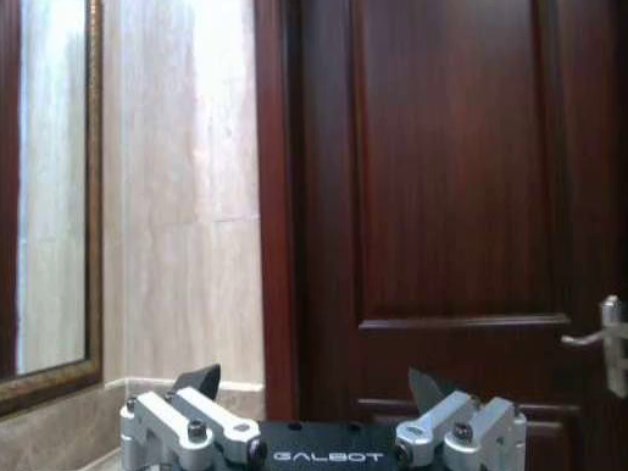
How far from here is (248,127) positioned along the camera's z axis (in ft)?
3.044

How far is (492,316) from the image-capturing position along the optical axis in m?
0.855

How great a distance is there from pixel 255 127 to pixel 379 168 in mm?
298

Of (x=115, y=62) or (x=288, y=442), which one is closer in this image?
(x=288, y=442)

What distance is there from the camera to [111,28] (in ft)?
3.358

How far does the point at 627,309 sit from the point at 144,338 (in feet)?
3.398

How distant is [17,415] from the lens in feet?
2.235

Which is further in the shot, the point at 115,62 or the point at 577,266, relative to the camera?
the point at 115,62

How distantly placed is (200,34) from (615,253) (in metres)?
0.977

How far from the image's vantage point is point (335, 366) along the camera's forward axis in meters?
0.926

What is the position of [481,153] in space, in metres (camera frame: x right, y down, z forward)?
(0.360, -0.134, 0.879)

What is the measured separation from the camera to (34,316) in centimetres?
102.9

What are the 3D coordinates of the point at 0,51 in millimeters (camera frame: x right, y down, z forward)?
(-967, -425, 1180)

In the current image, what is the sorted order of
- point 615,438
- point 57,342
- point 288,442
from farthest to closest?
point 57,342 → point 615,438 → point 288,442

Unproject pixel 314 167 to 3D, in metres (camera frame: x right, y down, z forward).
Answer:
(-0.002, -0.123, 0.967)

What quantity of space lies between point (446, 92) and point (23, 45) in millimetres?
1163

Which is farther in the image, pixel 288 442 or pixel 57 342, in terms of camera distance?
pixel 57 342

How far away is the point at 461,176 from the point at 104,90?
0.876 metres

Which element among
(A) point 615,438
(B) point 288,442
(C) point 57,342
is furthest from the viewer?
(C) point 57,342

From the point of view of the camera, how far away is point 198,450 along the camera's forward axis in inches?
5.02

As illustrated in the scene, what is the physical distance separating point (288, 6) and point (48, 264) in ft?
2.658

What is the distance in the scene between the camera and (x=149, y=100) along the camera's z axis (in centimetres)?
100.3

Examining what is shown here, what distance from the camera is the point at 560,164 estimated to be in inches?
32.99
